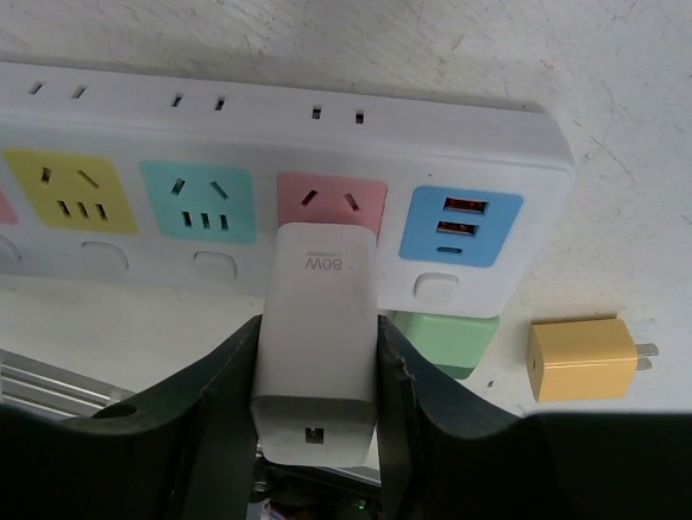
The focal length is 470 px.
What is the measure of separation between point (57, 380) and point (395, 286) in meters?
0.263

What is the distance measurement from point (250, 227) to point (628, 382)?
196mm

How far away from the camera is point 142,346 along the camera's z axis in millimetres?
270

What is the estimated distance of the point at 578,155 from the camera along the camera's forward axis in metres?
0.168

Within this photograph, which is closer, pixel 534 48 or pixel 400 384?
pixel 400 384

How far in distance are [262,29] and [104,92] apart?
0.052m

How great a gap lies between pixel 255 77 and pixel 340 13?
3.5cm

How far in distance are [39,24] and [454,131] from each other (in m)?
0.132

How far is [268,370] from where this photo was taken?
115 mm

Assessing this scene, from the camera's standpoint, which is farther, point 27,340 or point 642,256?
point 27,340

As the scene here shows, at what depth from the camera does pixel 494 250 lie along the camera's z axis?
15.9cm

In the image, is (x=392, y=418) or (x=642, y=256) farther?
(x=642, y=256)

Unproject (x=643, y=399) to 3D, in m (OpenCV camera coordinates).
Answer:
(0.184, 0.086, 0.285)

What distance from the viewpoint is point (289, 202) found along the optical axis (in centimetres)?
14.7

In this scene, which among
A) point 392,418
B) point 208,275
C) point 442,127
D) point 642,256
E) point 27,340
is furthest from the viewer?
point 27,340

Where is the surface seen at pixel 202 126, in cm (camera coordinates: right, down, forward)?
(-4.1, -3.8, 13.3)

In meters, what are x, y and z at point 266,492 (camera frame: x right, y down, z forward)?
(-0.074, 0.218, 0.429)

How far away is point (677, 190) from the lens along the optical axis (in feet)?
0.582

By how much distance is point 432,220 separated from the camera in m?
0.149

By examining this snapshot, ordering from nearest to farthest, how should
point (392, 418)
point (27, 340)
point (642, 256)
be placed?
point (392, 418)
point (642, 256)
point (27, 340)

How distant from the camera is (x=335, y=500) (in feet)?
1.315

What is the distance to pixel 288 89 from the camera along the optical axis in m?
0.150

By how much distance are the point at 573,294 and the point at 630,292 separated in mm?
26
